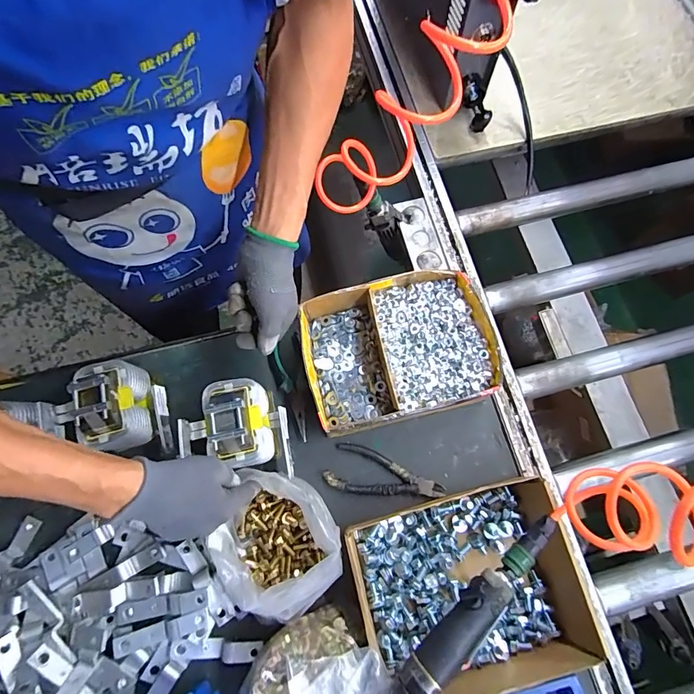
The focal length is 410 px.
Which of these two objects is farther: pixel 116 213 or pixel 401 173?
pixel 401 173

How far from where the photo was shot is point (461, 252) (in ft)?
2.191

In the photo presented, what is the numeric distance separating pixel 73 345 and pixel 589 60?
5.283ft

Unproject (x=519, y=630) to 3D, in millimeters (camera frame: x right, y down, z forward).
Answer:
(206, 335, 482)

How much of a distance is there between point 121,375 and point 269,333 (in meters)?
0.202

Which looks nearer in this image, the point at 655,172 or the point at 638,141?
the point at 655,172

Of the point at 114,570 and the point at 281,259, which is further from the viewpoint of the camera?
the point at 114,570

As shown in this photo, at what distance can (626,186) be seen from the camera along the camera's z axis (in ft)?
2.318

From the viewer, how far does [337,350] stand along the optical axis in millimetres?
595

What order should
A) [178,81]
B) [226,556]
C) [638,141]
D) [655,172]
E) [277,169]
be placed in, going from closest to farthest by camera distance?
[178,81] < [277,169] < [226,556] < [655,172] < [638,141]

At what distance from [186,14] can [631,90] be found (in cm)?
85.6

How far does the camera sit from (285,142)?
0.423 m

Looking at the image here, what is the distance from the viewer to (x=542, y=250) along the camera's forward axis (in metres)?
0.922

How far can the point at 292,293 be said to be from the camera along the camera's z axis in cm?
47.1

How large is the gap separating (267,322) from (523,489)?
37.2 centimetres

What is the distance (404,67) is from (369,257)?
763 mm

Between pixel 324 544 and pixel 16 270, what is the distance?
158.8 cm

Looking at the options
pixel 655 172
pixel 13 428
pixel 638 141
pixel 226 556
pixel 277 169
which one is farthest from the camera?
pixel 638 141

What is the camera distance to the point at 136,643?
1.598 ft

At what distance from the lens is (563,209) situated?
2.390 feet

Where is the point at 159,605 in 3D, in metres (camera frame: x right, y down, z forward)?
(-0.222, 0.307, 0.500)

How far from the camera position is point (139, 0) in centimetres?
21.6

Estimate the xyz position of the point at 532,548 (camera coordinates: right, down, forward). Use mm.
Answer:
(202, 219, 442)
